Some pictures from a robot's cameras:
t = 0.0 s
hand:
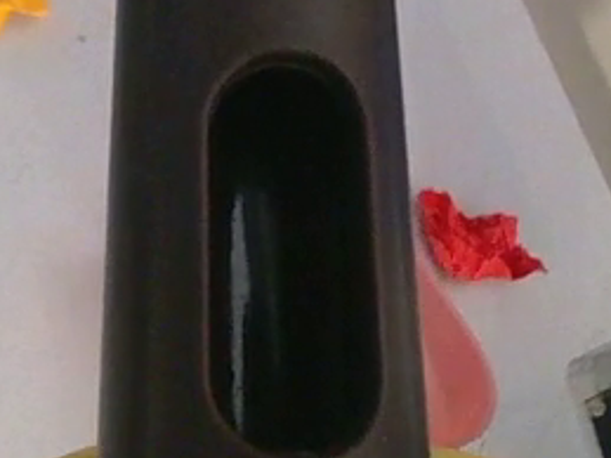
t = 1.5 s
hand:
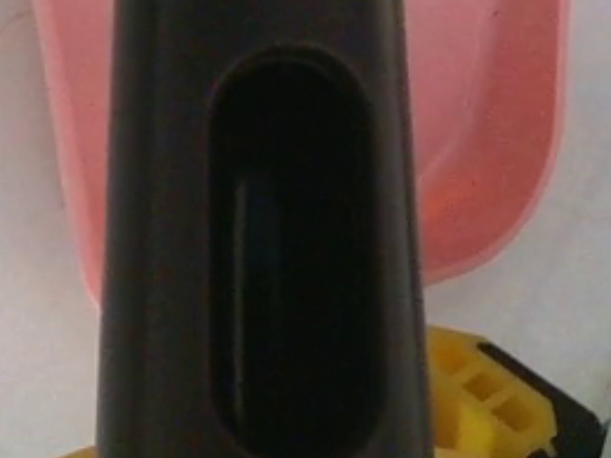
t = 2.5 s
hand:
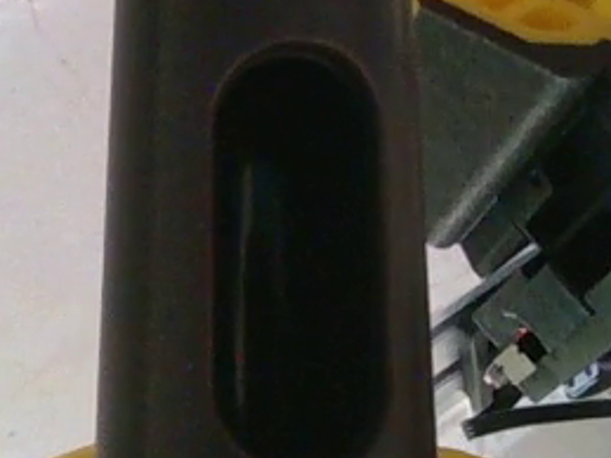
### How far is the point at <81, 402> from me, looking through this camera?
about 27.1 centimeters

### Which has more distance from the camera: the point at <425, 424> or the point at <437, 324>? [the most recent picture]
the point at <437, 324>

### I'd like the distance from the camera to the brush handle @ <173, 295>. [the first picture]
about 6.7 centimeters

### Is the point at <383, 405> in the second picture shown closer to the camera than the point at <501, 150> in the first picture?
yes

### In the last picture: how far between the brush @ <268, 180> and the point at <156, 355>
about 2.0 centimeters

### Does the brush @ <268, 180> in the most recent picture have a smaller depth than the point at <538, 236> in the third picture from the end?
yes

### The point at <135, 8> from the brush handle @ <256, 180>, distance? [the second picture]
about 1.8 centimeters

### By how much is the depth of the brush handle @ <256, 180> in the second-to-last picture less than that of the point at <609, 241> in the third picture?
9.6 centimeters

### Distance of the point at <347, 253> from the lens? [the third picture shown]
about 7.2 centimeters

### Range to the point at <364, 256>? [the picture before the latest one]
about 7.0 centimeters

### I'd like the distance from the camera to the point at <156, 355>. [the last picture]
about 6.6 centimeters

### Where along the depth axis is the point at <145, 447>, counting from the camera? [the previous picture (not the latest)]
about 6.6 centimeters

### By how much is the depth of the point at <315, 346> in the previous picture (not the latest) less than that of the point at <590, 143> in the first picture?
55.9 centimeters

